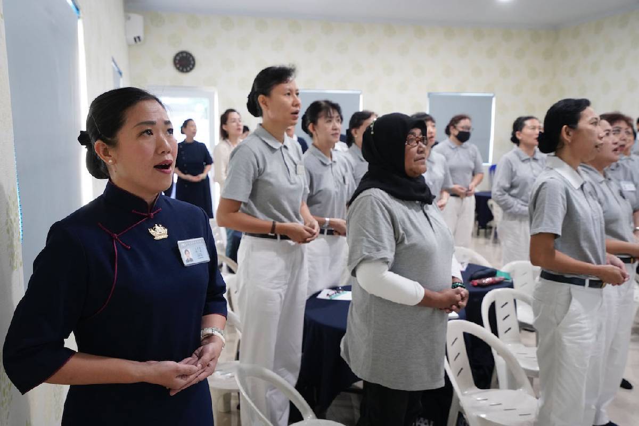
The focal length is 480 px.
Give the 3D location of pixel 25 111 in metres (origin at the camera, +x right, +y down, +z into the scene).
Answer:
(-0.78, -0.27, 1.27)

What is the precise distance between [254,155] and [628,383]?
2.69 meters

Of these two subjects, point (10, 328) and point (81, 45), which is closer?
point (10, 328)

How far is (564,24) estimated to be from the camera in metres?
7.95

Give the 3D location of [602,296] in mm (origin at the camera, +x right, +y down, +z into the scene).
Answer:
(1185, 351, 1997)

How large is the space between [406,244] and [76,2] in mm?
2144

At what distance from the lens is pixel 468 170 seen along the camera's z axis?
509cm

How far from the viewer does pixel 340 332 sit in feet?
6.76

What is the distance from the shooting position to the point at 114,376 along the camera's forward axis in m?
0.94

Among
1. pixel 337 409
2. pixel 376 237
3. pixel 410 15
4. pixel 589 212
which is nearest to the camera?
pixel 376 237

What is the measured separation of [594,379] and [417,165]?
4.25 ft

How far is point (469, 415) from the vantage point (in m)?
1.87

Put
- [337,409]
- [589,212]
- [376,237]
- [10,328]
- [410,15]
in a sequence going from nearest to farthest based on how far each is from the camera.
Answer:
1. [10,328]
2. [376,237]
3. [589,212]
4. [337,409]
5. [410,15]

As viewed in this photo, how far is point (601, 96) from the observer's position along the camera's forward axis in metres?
7.39

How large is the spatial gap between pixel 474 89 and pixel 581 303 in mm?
6881

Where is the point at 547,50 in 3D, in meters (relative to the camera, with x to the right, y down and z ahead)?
(3.92, -2.80, 8.21)

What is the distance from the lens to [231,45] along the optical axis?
7.40m

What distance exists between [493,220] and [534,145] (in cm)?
367

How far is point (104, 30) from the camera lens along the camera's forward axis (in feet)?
12.7

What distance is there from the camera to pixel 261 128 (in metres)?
2.26

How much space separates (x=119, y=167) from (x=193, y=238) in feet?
0.76

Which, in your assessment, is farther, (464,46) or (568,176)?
(464,46)

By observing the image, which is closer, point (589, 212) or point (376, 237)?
point (376, 237)
